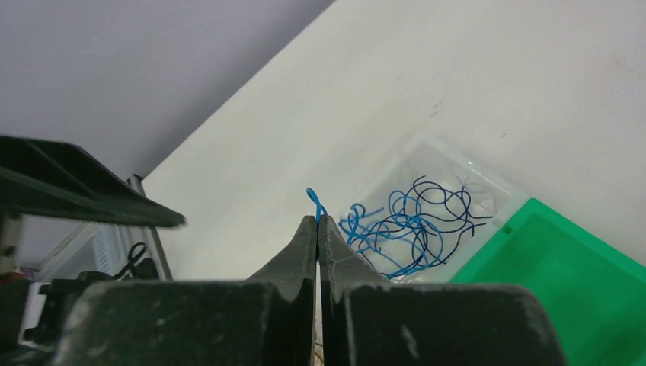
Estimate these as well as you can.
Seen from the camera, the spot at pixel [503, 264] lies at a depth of 31.6cm.
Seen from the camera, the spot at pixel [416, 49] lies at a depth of 48.9cm.
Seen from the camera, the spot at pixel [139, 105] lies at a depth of 59.8cm.
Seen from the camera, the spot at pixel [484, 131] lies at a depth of 39.2cm.
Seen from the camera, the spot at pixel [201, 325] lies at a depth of 3.1cm.
